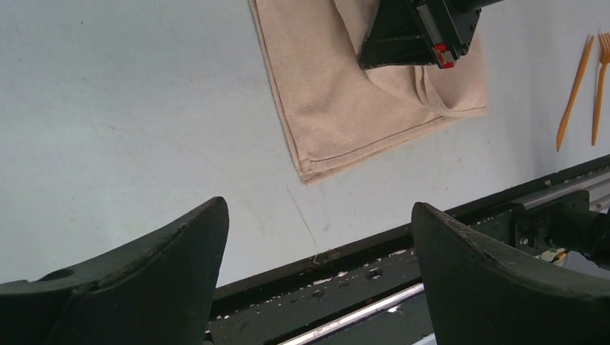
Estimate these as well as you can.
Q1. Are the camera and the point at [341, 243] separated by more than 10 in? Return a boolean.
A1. True

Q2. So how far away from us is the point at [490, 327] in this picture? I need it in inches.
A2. 3.1 in.

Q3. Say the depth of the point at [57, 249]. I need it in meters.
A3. 0.254 m.

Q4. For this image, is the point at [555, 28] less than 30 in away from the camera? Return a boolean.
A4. True

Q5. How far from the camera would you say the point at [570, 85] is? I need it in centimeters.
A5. 51.9 cm.

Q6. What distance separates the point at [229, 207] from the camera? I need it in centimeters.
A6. 30.5 cm.

